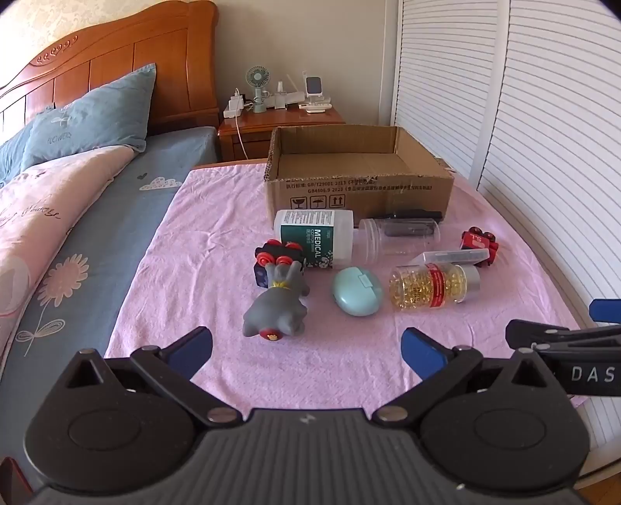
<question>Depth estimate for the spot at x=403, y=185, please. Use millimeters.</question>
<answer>351 mm.</answer>
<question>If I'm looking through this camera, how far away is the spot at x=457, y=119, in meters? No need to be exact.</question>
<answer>The spot at x=457, y=119 sits about 0.79 m away.</answer>
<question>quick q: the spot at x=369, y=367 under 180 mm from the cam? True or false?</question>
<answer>False.</answer>
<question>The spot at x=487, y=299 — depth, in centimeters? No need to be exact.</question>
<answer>It's roughly 29 cm from the lens.</answer>
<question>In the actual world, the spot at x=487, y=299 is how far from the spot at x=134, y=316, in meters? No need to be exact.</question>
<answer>Looks like 0.41 m.</answer>
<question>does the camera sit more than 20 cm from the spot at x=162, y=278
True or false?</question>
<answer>True.</answer>
